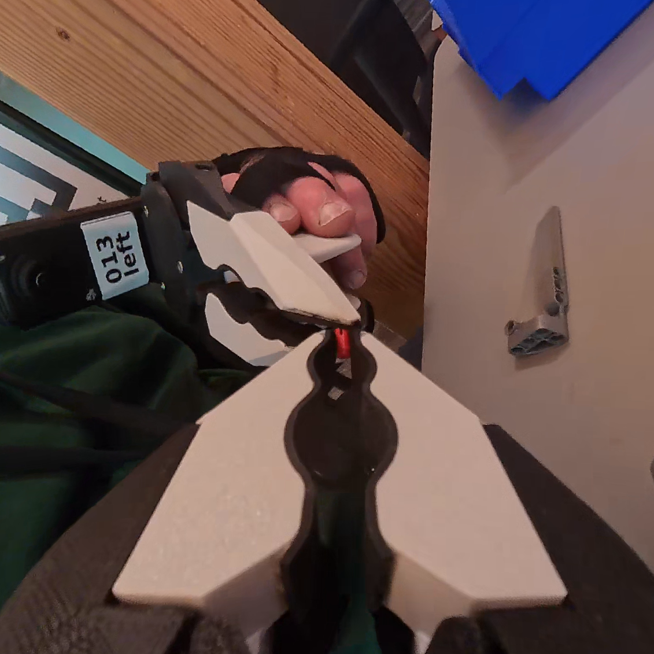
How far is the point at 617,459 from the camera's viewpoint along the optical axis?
154mm

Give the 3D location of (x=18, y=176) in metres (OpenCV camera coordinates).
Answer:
(-0.383, -0.178, 0.623)

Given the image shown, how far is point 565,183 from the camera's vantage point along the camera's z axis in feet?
0.828

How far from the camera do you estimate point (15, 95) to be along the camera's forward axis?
2.397 meters

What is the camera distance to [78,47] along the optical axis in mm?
515

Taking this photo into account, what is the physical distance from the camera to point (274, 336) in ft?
0.583

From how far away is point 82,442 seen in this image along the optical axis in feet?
0.900

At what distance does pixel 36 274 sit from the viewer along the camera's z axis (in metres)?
0.218

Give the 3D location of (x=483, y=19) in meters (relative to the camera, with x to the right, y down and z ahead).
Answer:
(0.085, -0.159, 0.268)

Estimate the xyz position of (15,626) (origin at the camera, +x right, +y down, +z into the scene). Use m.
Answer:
(-0.040, 0.039, 0.057)

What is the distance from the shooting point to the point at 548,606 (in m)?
0.058

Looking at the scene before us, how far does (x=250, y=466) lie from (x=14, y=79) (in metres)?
0.636

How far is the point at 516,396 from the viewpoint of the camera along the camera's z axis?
0.204 meters
